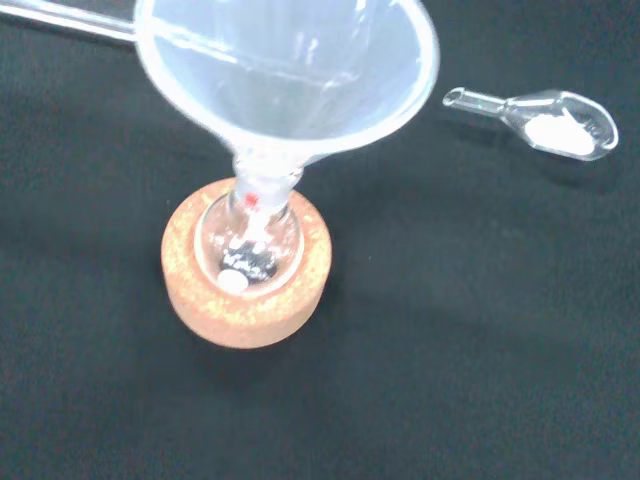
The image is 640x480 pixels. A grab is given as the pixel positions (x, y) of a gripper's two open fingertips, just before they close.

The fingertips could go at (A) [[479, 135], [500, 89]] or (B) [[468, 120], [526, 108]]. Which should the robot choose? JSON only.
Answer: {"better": "A", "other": "finger_hits_object"}

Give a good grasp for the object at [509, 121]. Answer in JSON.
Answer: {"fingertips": [[498, 139], [500, 95]]}

